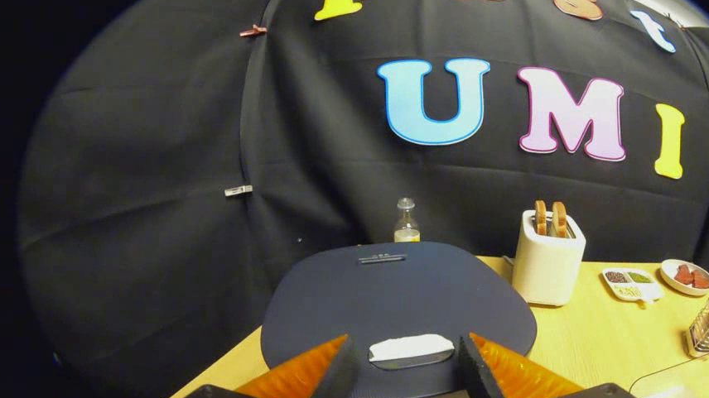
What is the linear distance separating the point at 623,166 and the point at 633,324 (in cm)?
54.6

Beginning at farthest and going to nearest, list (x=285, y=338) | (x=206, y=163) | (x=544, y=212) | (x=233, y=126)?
(x=233, y=126), (x=206, y=163), (x=544, y=212), (x=285, y=338)

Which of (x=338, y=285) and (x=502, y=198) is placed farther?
(x=502, y=198)

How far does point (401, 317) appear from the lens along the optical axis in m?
0.175

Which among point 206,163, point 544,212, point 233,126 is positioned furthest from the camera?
point 233,126

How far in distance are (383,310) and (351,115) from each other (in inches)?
28.91

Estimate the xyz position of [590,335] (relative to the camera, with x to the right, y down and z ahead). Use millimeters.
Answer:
(385, 257, 257)

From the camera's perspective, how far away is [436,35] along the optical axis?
655mm

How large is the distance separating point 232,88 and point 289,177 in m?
0.453

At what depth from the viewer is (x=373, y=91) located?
764 millimetres

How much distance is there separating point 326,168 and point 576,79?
0.833 meters

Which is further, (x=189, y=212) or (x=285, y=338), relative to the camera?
(x=189, y=212)

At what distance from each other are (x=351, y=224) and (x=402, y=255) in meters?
0.592

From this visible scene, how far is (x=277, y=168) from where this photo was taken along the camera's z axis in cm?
89.9

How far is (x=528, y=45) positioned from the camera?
1.783 ft

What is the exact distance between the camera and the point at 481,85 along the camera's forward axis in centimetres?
63.5

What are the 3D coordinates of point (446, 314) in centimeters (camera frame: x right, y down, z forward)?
(6.4, 9.5, 16.9)

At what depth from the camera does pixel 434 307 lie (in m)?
0.180

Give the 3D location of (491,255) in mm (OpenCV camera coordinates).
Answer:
(404, 187, 706)

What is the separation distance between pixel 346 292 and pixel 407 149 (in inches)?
24.24

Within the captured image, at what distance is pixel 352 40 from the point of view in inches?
29.98

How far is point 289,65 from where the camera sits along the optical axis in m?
0.848

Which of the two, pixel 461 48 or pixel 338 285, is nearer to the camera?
pixel 338 285
